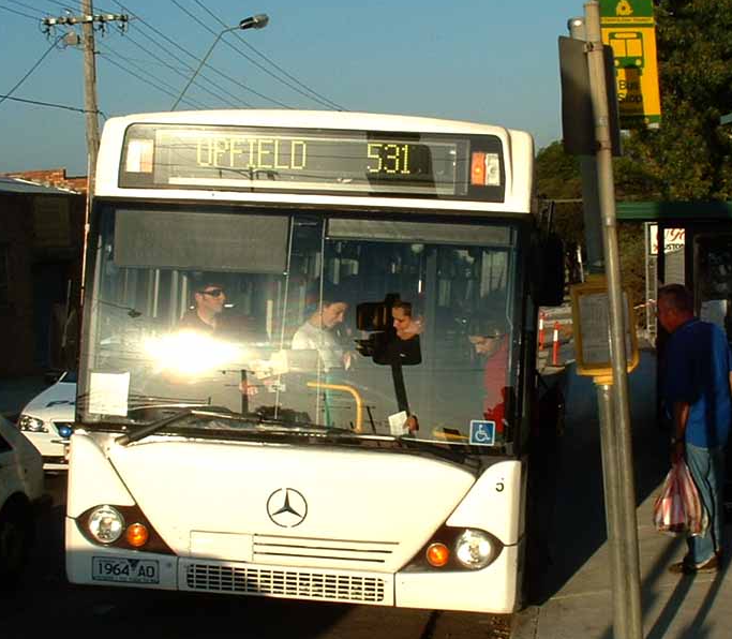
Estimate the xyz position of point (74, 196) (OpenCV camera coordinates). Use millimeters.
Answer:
(-7911, -3330, 32117)

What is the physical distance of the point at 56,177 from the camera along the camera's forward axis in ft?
126

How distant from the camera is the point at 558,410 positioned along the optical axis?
1210 centimetres

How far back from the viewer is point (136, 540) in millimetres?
6212

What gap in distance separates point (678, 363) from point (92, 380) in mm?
3703

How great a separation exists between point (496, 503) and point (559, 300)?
1.32 meters

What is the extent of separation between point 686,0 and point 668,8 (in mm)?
340

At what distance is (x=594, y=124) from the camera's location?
523cm

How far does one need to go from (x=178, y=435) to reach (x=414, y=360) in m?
1.29

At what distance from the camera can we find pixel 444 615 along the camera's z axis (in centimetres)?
765

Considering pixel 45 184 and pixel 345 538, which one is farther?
pixel 45 184

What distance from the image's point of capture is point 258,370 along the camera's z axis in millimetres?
6172

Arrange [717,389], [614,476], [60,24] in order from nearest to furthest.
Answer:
[614,476] < [717,389] < [60,24]

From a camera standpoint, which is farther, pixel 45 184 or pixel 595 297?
pixel 45 184

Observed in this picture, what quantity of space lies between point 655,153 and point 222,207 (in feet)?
54.8

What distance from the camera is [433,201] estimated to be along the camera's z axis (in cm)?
626

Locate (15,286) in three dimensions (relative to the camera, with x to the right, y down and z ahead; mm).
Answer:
(-8803, -821, 29729)

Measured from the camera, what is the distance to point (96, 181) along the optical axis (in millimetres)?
6541

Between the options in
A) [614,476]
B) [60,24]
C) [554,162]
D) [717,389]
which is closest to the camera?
[614,476]

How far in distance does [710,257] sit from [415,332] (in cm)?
606

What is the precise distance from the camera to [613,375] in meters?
5.22

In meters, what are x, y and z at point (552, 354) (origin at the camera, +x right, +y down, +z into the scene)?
(4.31, 0.80, 27.33)
